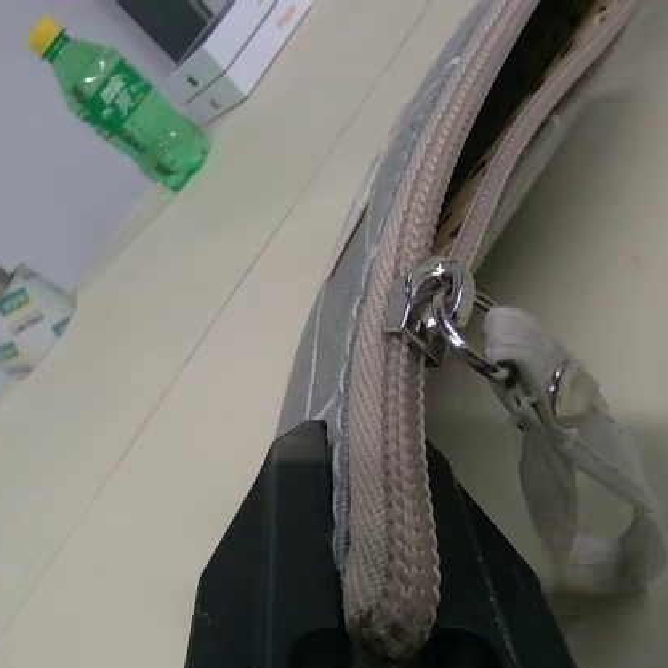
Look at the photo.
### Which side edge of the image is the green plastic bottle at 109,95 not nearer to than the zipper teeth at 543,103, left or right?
right

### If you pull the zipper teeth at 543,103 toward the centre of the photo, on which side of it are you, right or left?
left

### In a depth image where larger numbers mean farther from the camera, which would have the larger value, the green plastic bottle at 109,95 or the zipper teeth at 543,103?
the green plastic bottle

